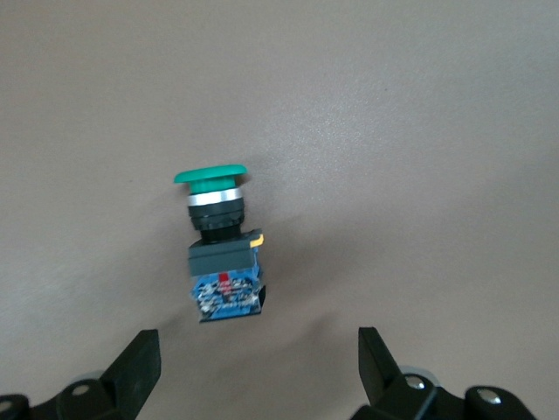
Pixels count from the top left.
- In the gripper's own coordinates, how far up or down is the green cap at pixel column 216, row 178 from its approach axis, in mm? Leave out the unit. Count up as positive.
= 75
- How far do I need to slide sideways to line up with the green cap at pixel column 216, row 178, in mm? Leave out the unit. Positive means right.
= -24
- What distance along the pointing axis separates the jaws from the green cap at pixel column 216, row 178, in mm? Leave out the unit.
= 24
